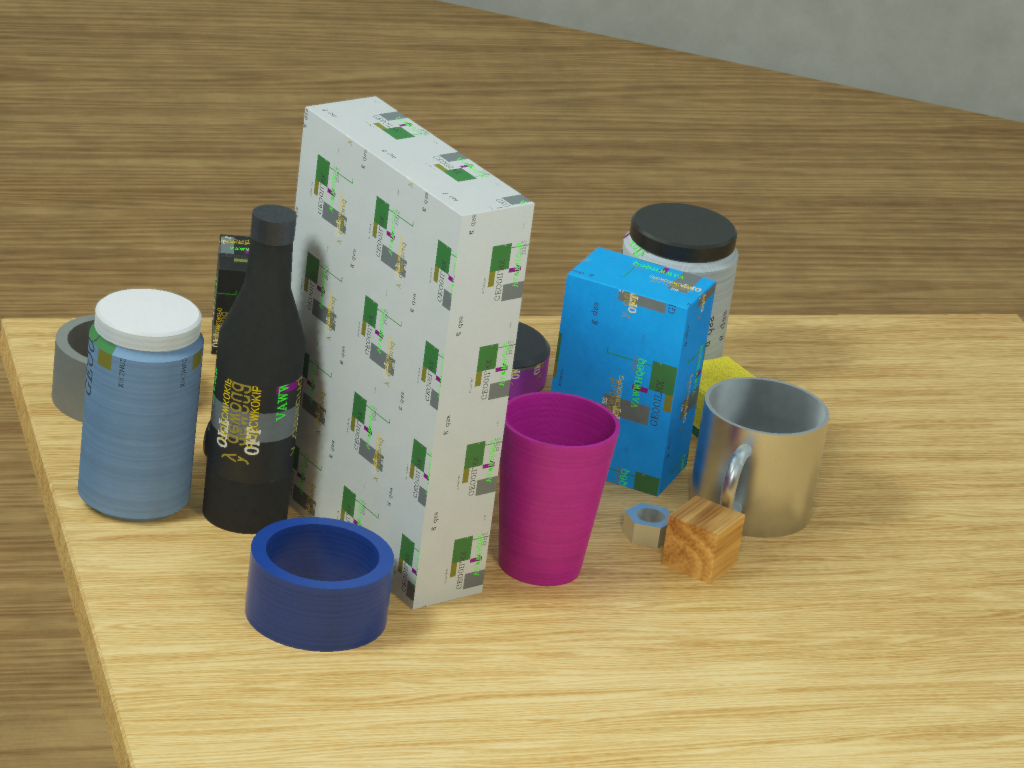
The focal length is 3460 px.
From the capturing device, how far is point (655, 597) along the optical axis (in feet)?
7.844

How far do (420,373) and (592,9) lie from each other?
298.2cm

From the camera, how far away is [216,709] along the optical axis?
219.4 cm

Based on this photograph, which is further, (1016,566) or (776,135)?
(776,135)

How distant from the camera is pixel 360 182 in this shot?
7.533 feet

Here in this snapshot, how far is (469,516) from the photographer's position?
2.327m

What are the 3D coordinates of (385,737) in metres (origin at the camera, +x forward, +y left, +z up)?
(2.189, 0.080, -0.224)

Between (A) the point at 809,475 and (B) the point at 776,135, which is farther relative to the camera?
(B) the point at 776,135

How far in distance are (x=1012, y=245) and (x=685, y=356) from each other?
89.39 inches

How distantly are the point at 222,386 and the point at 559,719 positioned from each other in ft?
1.112

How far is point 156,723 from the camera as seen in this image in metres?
2.171

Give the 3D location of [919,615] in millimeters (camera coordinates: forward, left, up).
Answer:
(2413, -285, -162)

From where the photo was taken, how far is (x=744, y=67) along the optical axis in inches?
203.24

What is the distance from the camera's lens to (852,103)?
508.3cm

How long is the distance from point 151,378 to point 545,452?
27.2cm

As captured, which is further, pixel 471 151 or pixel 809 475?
pixel 471 151

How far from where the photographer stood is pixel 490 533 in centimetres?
244.4
